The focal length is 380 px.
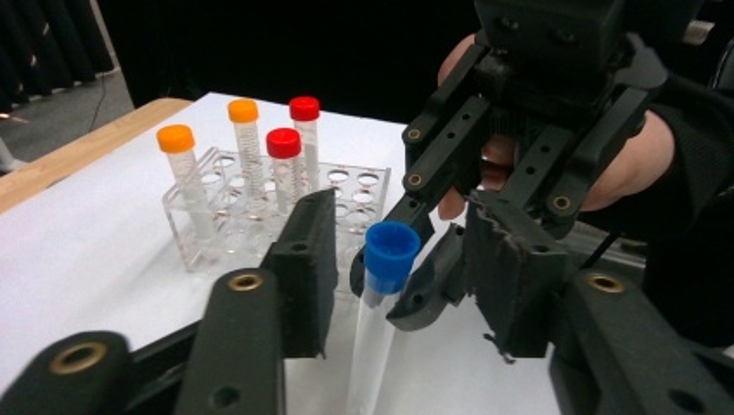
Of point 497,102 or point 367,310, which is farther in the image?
point 497,102

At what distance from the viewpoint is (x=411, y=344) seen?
0.860ft

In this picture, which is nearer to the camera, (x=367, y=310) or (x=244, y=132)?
(x=367, y=310)

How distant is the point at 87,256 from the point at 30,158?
1.690 meters

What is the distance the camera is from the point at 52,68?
6.346 feet

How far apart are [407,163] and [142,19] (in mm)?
1449

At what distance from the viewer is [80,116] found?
1.833 meters

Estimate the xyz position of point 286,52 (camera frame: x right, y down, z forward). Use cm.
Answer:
(-24.3, -47.1, 113.4)

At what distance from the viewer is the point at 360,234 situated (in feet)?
0.839

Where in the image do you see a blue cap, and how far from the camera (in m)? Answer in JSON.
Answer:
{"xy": [392, 249], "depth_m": 0.117}

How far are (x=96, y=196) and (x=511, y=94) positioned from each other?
0.403m

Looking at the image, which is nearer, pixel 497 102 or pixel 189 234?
pixel 497 102

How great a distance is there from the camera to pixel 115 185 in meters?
0.391

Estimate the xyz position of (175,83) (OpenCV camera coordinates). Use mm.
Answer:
(-717, -467, 1401)

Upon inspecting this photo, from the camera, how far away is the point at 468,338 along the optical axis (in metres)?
0.269

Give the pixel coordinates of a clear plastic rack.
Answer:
(347,185)

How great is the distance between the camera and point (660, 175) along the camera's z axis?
194 mm

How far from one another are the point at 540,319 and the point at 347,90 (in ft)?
3.595

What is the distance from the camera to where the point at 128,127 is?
53.3 cm
